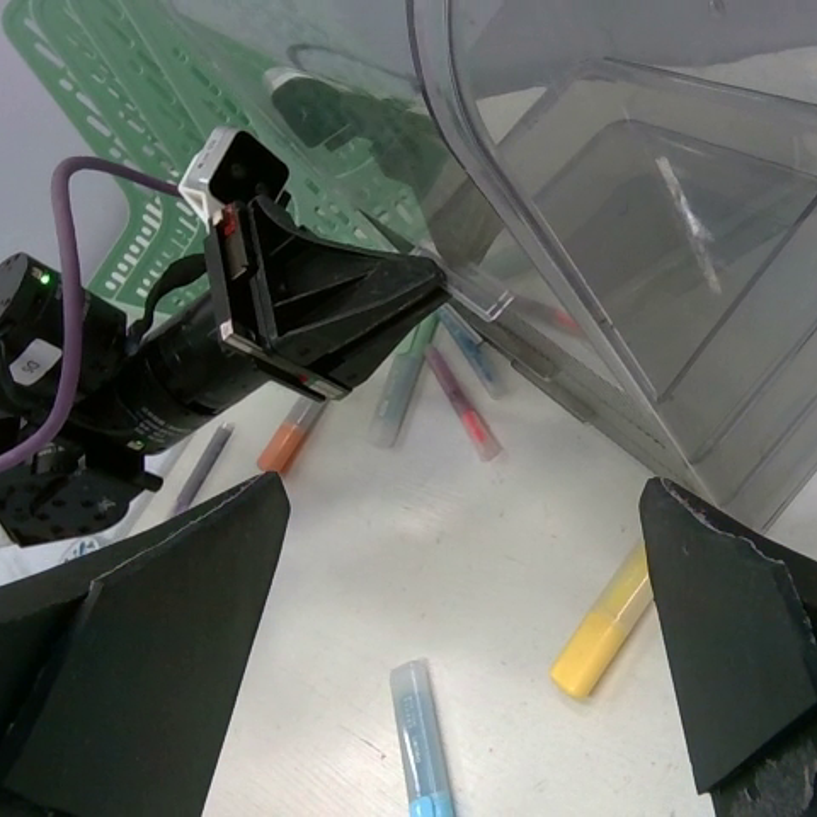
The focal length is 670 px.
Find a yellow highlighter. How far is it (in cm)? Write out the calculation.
Position in the image: (617, 611)
Opposite edges: (591, 609), (628, 634)
Span in pixels = sqrt((628 - 591)**2 + (634 - 609)**2) = 45 px
True span ~ 2.2 cm
Depth = focal length * true span / span in pixels = 670 * 2.2 / 45 = 32.8 cm
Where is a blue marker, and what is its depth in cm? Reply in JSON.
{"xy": [412, 697], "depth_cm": 38.7}
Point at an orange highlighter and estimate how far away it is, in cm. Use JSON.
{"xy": [291, 434], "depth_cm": 54.1}
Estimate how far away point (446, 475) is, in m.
0.463
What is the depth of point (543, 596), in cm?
38.6
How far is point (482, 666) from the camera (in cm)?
38.5
